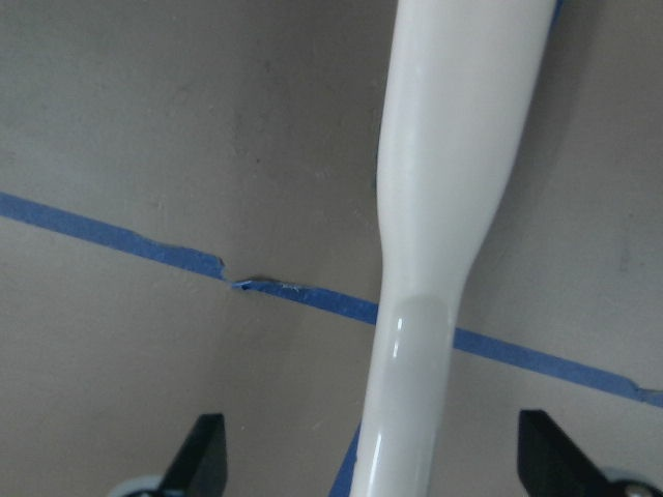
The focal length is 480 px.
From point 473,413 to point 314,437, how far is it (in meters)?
0.08

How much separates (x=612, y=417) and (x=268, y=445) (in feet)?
0.53

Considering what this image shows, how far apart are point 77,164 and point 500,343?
190 mm

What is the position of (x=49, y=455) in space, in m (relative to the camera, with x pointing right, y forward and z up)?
(-0.140, 0.236, -0.101)

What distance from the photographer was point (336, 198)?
190mm

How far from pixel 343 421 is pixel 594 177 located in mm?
151

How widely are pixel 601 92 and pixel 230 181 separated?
14.2 cm

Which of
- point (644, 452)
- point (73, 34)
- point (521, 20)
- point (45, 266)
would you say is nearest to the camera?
point (521, 20)

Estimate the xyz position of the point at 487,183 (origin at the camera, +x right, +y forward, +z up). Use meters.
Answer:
(0.046, 0.143, 0.020)

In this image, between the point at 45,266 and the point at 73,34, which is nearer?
the point at 73,34

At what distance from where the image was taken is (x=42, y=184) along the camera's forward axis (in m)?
0.19

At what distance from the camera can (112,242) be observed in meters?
0.20

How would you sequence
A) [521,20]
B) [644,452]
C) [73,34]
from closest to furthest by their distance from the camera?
[521,20] < [73,34] < [644,452]

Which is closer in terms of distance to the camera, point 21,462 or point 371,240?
point 371,240

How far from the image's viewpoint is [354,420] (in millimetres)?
227

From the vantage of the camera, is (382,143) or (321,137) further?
(321,137)

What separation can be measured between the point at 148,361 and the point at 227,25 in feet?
0.48

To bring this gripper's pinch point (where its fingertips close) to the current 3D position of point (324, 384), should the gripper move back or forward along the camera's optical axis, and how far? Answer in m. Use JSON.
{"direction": "forward", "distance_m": 0.059}

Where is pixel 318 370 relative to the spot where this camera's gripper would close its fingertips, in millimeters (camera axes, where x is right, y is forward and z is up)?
(-19, 57, 4)

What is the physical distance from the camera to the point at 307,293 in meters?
0.20

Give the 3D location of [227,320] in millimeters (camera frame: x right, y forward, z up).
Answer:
(-46, 209, -31)

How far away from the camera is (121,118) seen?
0.18 metres

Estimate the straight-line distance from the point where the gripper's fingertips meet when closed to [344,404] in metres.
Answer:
0.07

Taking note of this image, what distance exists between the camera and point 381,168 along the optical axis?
0.14 m

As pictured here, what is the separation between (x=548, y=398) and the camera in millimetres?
220

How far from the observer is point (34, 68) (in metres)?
0.17

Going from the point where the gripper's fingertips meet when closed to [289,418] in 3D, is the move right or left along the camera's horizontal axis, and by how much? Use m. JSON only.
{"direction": "left", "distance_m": 0.033}
